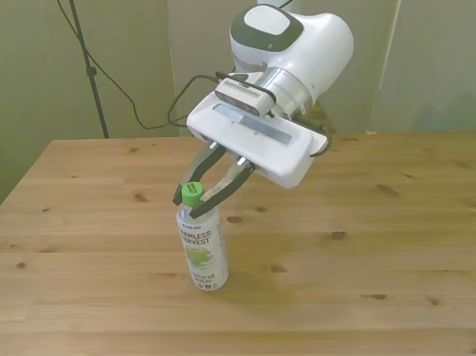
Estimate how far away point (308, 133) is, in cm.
46.1
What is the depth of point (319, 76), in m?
0.507
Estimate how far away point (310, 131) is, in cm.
46.3
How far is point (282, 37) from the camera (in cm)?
51.1
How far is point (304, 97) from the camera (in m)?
0.498
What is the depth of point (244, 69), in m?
0.586
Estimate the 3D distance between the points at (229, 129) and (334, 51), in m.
0.178
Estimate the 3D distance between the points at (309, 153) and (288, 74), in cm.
11.7
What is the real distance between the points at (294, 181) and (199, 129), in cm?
16.5
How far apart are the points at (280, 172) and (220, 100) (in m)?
0.167
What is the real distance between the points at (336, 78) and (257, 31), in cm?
12.9
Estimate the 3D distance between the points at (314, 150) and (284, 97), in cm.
8.3
